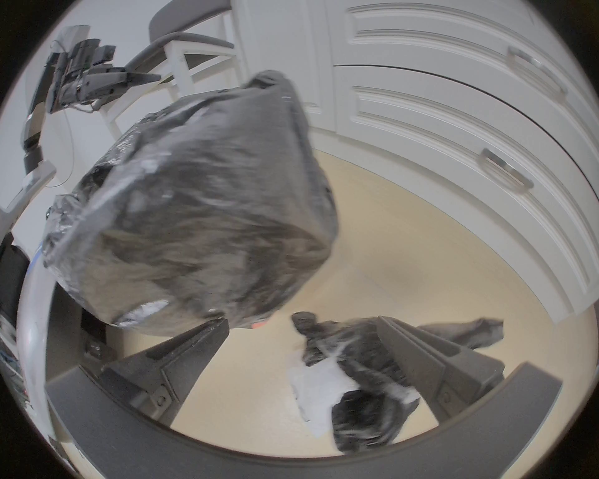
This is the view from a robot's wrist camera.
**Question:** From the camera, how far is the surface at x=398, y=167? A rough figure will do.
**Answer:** 328 millimetres

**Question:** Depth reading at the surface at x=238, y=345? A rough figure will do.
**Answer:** 207 millimetres

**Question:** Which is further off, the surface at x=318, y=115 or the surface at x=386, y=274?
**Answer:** the surface at x=318, y=115

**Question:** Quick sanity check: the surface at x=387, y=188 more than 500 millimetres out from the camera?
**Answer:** nope

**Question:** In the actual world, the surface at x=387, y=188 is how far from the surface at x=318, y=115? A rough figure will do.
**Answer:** 291 millimetres

